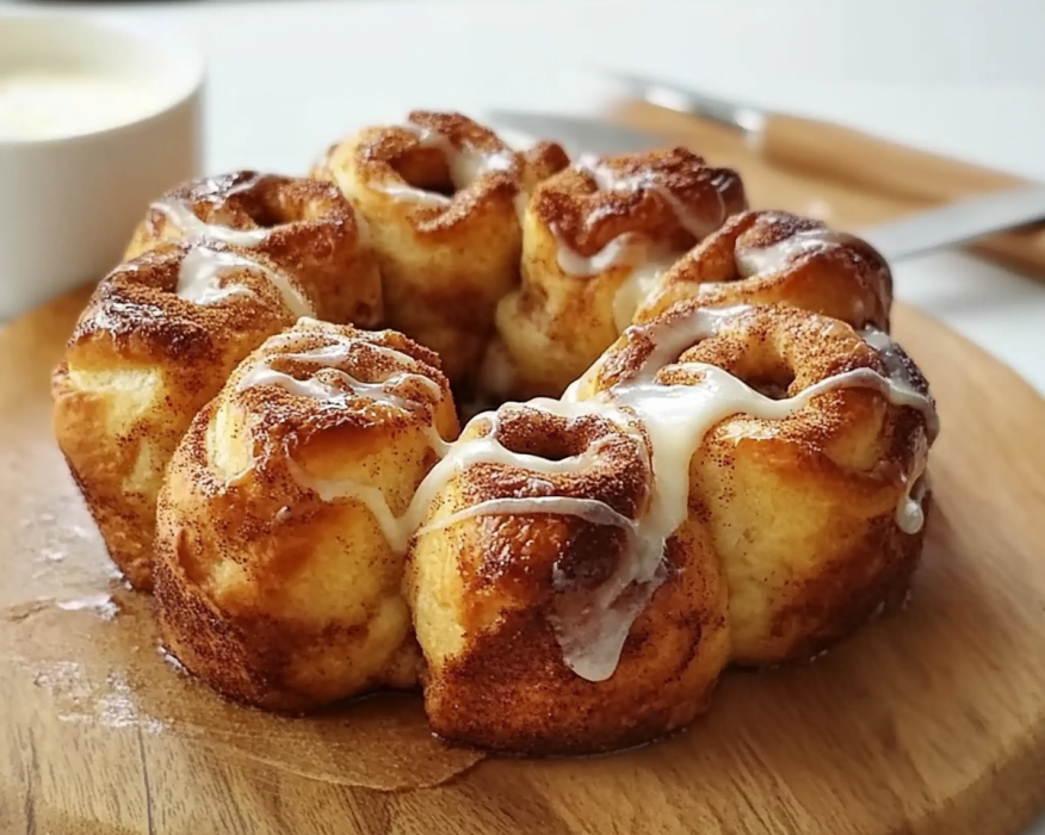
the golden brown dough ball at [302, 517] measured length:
8.5 centimetres
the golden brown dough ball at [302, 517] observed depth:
47.5 centimetres
